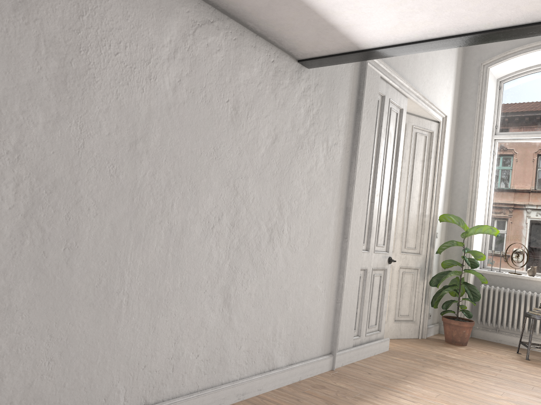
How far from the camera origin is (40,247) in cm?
207

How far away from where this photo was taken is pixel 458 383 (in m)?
4.19

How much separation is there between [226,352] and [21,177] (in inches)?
67.7

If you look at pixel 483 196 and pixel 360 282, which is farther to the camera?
pixel 483 196

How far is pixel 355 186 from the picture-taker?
4.36 metres

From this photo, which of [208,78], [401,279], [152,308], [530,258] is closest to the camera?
[152,308]

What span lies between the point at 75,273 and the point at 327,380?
95.0 inches

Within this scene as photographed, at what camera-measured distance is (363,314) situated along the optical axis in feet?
15.4

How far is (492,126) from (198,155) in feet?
18.1

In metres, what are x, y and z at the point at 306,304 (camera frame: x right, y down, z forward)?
(0.29, 0.80, 3.81)

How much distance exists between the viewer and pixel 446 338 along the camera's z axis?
5.93m

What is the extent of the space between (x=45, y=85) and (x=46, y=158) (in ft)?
1.04

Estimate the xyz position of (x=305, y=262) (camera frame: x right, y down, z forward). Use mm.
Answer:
(278, 453, 3762)

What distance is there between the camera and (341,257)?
4225 millimetres

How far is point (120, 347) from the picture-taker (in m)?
2.42

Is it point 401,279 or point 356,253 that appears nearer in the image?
point 356,253

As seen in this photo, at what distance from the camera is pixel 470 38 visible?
2793mm

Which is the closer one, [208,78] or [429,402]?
[208,78]

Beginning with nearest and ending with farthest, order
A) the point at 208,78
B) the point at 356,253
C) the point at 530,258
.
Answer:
1. the point at 208,78
2. the point at 356,253
3. the point at 530,258

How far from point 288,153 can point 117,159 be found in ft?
4.80

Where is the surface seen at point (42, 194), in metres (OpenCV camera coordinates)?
(-1.00, -0.05, 2.06)

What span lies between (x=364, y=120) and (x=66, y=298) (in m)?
3.16

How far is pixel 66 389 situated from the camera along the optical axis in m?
2.20
